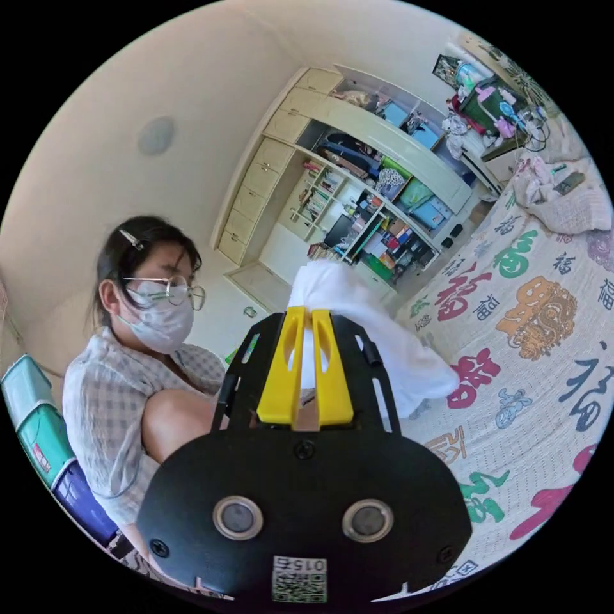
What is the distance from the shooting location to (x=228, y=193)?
2100 millimetres

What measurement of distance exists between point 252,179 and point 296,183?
25.55 inches

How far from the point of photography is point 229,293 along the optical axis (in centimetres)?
236.2

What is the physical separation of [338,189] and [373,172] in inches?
24.02

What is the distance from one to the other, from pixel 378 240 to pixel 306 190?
1256mm

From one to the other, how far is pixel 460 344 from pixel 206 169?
2608mm

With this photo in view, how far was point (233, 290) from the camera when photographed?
7.987 ft

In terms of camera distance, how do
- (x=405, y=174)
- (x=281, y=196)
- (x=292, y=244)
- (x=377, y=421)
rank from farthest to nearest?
(x=292, y=244)
(x=281, y=196)
(x=405, y=174)
(x=377, y=421)

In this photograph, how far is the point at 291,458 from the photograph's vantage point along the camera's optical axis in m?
0.042

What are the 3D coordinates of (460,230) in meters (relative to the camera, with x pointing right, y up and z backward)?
(1.598, 0.844, -1.370)

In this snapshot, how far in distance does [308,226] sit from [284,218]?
0.428 metres

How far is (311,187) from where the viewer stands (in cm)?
215.6

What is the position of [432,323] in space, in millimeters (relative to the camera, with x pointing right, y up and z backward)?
(364, -36, -455)

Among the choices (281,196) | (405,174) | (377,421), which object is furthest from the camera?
(281,196)

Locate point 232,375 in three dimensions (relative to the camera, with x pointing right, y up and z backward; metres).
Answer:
(-0.033, -0.028, -0.071)

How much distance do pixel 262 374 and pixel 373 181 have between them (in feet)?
7.403

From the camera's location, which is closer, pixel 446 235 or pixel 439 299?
pixel 439 299

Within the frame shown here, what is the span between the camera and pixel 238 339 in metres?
2.018

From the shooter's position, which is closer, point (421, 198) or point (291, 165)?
point (421, 198)

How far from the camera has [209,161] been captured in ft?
4.766

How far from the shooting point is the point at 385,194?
1.608 metres

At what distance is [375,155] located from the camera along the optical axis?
1.495m

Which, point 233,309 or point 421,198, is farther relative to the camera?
point 233,309
